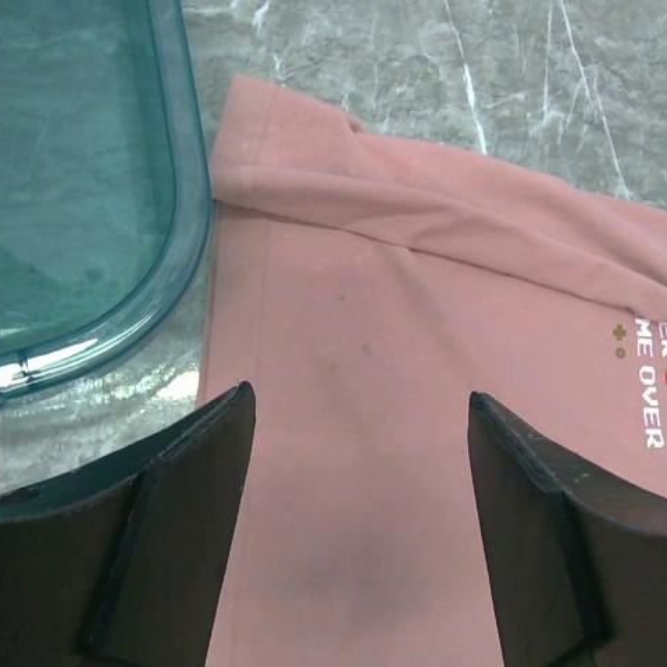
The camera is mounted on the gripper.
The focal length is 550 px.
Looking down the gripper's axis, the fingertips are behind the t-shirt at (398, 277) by 15.6 cm.
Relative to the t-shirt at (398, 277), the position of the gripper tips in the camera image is lower.
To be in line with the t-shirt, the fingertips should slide 1.4 cm to the right.
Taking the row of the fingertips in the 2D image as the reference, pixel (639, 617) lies below it.
